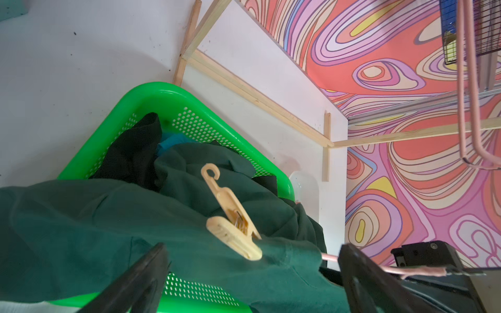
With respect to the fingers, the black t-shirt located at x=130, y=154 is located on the left.
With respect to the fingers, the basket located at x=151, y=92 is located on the left.
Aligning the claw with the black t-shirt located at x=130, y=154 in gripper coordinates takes 168 mm left and 22 mm down.
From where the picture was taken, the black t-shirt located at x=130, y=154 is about 242 mm away.
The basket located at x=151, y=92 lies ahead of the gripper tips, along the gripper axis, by 186 mm.
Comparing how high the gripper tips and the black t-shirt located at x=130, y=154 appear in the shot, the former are lower.
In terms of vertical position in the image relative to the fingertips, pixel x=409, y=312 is further down.
